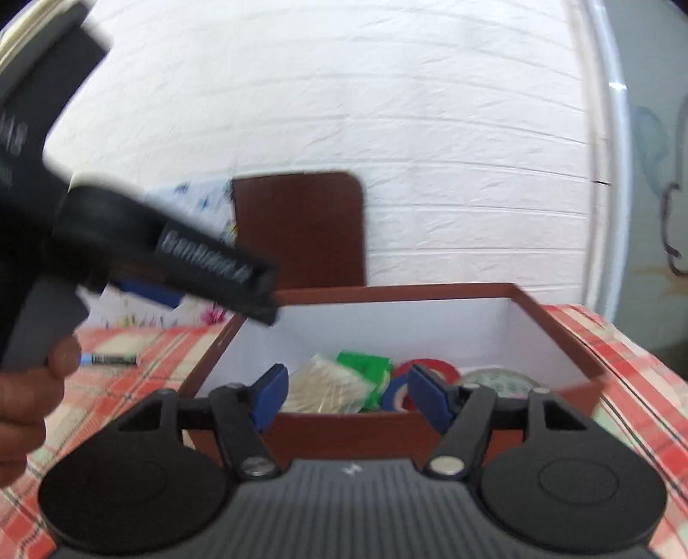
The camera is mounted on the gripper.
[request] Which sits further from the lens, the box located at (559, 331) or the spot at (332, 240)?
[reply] The spot at (332, 240)
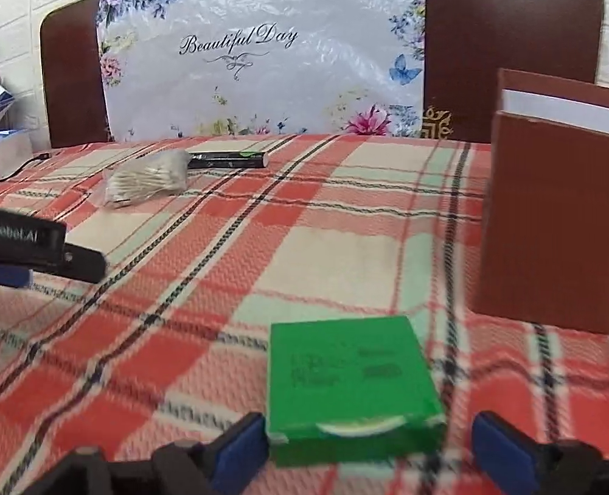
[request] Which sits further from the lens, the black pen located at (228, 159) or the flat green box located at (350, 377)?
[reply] The black pen
